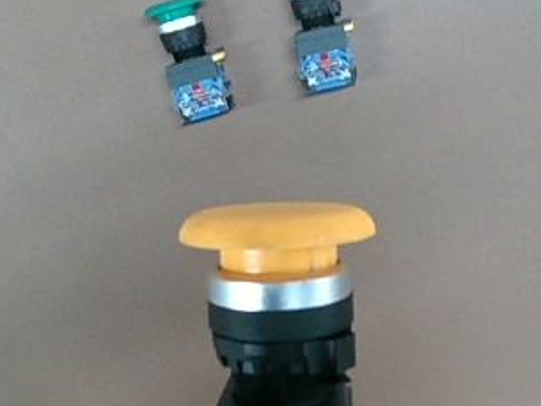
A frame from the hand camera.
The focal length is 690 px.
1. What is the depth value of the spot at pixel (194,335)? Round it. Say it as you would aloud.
Fifty-three centimetres
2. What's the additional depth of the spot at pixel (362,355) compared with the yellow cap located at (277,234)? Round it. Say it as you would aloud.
Thirty-nine centimetres
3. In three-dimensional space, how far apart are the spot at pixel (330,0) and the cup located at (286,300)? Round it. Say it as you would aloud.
Not found
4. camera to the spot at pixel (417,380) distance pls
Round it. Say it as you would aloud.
Fifty-two centimetres
